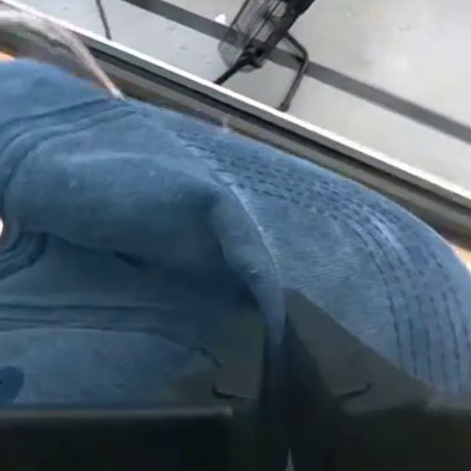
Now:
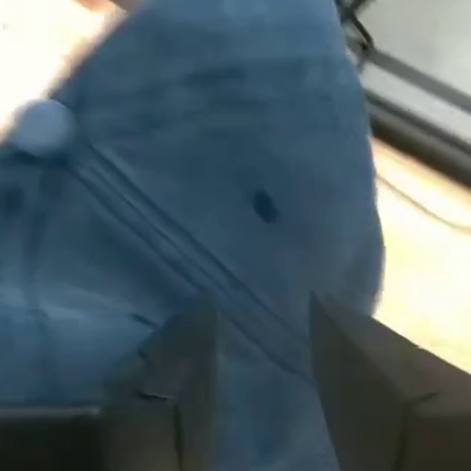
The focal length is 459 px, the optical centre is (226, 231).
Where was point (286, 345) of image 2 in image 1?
out of view
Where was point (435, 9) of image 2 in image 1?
[362, 17]
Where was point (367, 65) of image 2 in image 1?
[304, 78]
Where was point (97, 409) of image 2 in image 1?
on the gripper
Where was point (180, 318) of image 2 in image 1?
on the gripper
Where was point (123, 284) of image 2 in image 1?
out of view
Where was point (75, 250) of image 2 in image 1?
out of view
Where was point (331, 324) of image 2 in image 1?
on the gripper
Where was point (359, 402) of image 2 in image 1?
on the gripper
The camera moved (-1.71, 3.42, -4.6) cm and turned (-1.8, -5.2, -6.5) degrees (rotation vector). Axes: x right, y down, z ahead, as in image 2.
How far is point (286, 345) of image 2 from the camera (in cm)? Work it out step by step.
Same point in image 1: out of view, so can't triangulate
Depth by eye: about 12.7 cm
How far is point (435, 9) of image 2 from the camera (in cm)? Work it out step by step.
Same point in image 1: (362, 17)
Lens distortion: small
Without the rotation = (362, 17) rotated by (1.8, 5.2, 6.5) degrees = (437, 12)
Shift in y = 12 - 9 = 3 px, too small to triangulate
Depth by eye: about 159.9 cm
